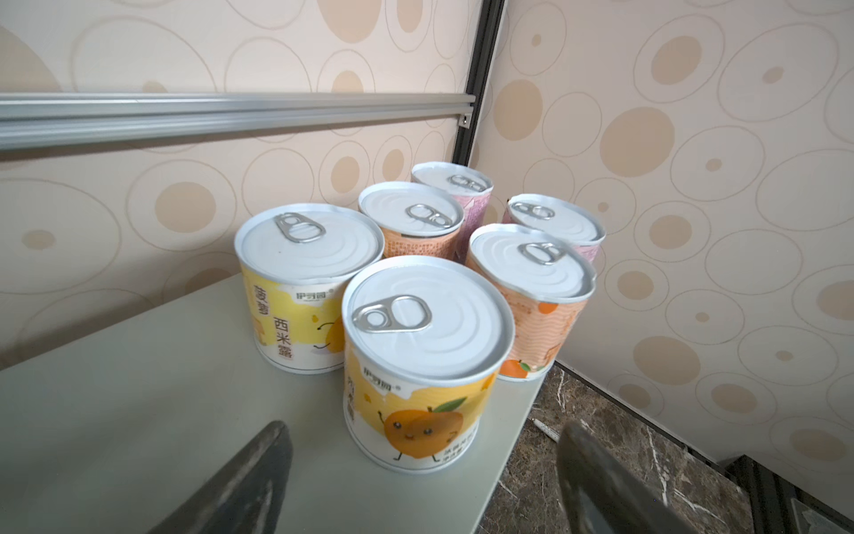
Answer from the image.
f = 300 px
Q1. Where does the can located at (x=428, y=317) sit relative to the end effector, in its frame, along all three axes, in m?
A1. right: 0.003 metres, up: 0.012 metres, forward: 0.043 metres

